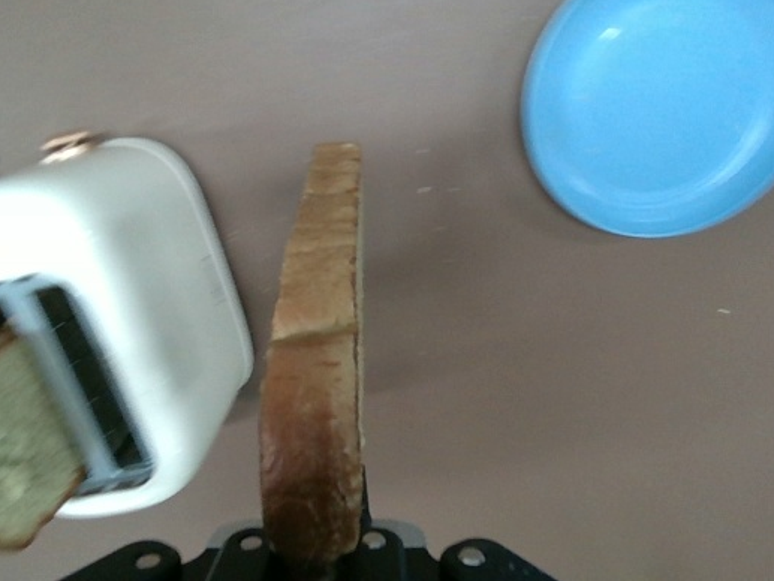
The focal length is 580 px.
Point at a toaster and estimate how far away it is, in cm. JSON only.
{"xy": [92, 250], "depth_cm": 31.4}
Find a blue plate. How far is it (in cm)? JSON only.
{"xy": [677, 75], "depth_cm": 40.6}
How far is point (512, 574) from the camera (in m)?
0.104
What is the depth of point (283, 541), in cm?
10.7
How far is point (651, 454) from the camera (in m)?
0.529
